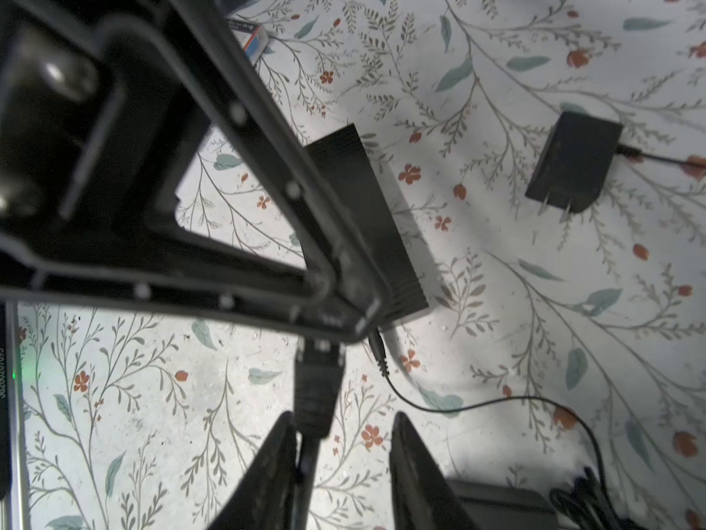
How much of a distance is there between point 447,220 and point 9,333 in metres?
0.411

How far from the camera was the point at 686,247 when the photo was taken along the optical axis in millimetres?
182

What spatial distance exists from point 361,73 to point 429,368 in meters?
0.242

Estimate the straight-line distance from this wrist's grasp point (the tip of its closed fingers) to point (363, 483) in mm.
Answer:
116

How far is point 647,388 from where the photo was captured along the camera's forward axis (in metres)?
0.168

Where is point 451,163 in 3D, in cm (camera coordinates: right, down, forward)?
(7.4, -7.3, 22.7)

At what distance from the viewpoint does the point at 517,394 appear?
179mm

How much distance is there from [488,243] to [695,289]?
11.0 centimetres

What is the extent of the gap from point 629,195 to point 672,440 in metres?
0.132

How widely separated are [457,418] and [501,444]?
25mm

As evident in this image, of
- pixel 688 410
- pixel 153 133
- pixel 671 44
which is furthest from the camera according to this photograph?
pixel 671 44

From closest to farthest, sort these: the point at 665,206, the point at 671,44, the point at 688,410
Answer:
the point at 688,410 < the point at 665,206 < the point at 671,44

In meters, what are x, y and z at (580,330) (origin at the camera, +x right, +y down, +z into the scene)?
(0.135, 0.036, 0.182)

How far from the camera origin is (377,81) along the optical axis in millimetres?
262

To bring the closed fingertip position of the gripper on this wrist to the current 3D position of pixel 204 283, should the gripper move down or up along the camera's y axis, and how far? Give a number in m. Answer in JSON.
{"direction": "up", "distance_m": 0.045}

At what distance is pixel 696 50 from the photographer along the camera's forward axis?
0.211 meters

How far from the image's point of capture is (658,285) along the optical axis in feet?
0.589

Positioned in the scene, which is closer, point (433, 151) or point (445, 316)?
point (445, 316)

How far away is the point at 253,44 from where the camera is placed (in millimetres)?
290

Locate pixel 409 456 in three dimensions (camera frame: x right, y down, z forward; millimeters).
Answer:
(14, 45, 77)

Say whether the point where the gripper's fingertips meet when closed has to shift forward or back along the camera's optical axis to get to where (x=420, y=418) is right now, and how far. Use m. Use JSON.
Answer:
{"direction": "forward", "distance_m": 0.091}

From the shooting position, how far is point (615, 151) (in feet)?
0.640

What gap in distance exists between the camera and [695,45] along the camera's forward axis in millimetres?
212

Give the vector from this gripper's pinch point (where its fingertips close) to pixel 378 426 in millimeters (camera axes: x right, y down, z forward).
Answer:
(20, 47, 94)

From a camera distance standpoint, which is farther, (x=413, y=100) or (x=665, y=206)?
(x=413, y=100)

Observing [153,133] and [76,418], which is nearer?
[153,133]

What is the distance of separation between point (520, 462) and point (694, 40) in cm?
29.3
